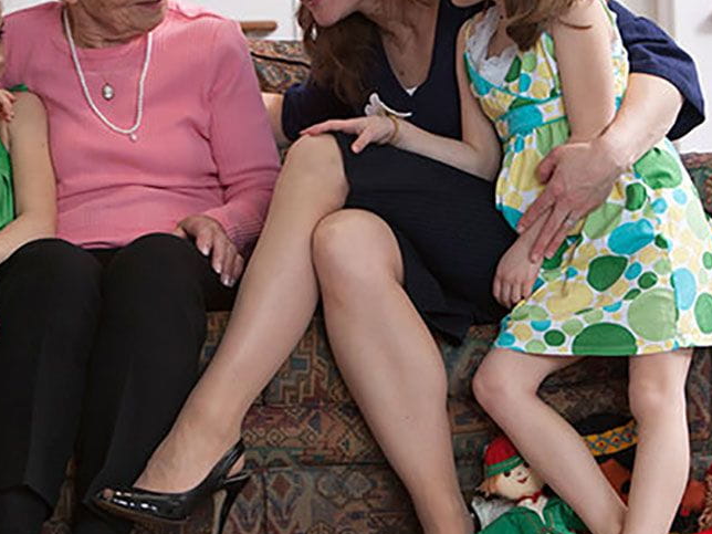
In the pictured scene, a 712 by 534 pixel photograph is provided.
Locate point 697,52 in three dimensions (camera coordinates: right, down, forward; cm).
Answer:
(93, -58, 861)

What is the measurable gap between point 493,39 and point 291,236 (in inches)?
15.8

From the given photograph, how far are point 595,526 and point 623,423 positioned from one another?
0.73 ft

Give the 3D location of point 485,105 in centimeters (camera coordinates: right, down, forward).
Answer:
(17, -22, 422)

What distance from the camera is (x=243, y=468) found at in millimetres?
4087

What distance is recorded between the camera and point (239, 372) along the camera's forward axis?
396 cm

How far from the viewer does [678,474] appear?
3924mm

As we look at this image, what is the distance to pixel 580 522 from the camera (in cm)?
404

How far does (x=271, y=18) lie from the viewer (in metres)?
8.49

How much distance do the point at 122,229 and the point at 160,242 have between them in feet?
1.08

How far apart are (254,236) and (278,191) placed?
31cm

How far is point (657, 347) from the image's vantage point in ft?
12.9

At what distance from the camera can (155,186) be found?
180 inches

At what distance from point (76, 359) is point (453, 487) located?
51 cm

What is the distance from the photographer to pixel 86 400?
3.98 m

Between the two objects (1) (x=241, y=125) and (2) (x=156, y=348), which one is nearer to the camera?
(2) (x=156, y=348)

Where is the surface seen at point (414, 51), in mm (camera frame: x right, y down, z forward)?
(82, -306, 4471)

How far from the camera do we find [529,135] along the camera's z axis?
4.13m

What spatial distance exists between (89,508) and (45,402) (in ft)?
0.46
